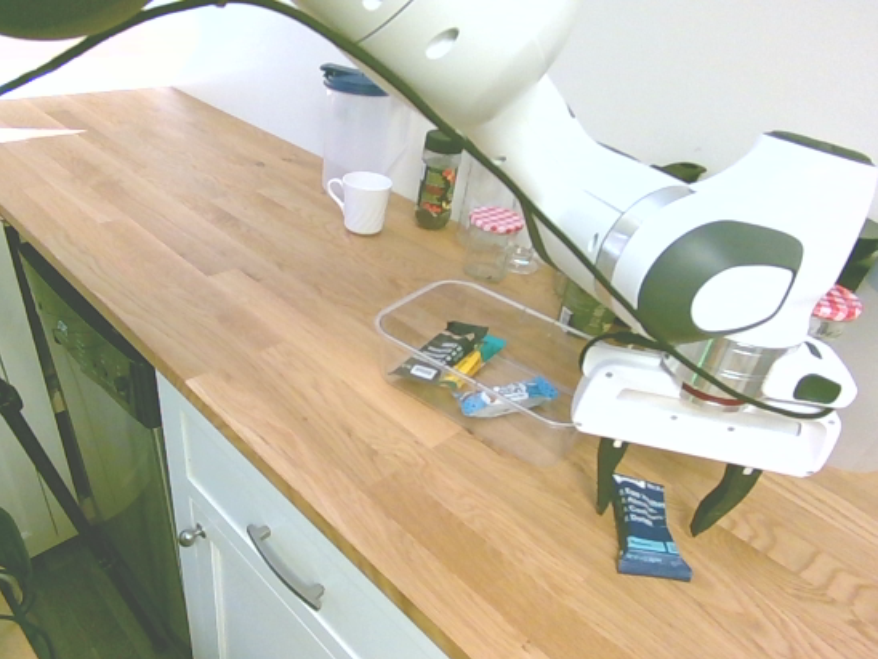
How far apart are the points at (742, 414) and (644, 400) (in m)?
0.073
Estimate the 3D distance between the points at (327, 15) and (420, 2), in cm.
4.4
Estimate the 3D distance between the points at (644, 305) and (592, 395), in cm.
15.0
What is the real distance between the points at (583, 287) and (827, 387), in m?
0.188
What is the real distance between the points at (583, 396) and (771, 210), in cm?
19.9
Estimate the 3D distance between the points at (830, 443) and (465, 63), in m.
0.425
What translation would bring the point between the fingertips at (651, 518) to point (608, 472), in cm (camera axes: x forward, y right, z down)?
-2.8, -5.2, -4.8
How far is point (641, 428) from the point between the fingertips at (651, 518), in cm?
12.1
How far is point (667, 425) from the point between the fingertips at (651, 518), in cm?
12.4
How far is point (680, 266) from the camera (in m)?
0.365
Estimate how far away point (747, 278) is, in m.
0.370
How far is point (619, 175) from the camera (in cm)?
42.5
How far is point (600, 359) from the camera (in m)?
0.511
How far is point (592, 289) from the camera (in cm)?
43.5
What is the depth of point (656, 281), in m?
0.373
